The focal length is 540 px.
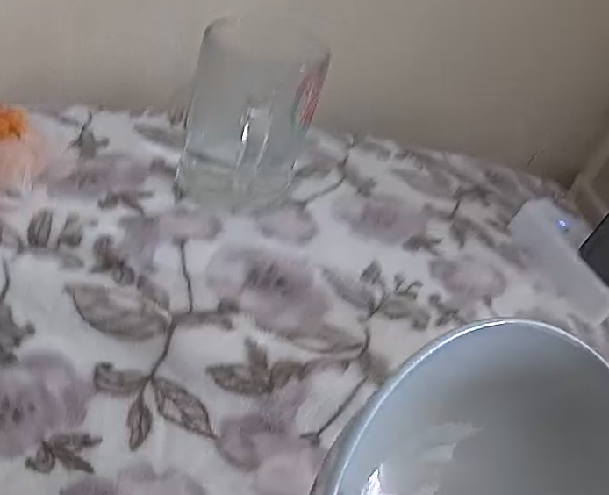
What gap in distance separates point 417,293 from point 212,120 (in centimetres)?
17.3

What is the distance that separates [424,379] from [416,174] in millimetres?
359

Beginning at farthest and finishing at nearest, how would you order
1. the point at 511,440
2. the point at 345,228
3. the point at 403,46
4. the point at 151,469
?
the point at 403,46, the point at 345,228, the point at 151,469, the point at 511,440

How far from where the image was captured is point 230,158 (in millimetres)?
335

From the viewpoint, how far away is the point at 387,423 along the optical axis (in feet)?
0.415

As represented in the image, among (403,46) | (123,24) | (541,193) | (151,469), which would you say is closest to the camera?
(151,469)

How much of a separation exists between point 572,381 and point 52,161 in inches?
13.75

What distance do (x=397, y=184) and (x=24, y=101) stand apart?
1.127ft

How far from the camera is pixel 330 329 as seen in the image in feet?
1.009

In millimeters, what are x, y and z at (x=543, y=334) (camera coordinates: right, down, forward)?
(62, 20, 128)

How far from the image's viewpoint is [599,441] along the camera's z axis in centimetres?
13.0

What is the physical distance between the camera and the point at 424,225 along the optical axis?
41.1cm

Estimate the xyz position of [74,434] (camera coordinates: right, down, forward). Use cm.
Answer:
(-10.9, 8.2, 22.3)

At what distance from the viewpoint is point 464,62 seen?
49.3cm

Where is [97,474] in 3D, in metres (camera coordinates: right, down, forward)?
(-0.094, 0.097, 0.212)

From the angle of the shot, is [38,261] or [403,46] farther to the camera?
[403,46]

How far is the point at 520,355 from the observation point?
13.1 centimetres

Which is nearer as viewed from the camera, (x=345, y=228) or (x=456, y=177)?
(x=345, y=228)

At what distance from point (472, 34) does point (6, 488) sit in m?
0.507

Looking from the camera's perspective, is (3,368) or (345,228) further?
(345,228)

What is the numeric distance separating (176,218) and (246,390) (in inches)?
5.35

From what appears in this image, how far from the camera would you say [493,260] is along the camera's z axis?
405 mm

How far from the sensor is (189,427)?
24.1 cm
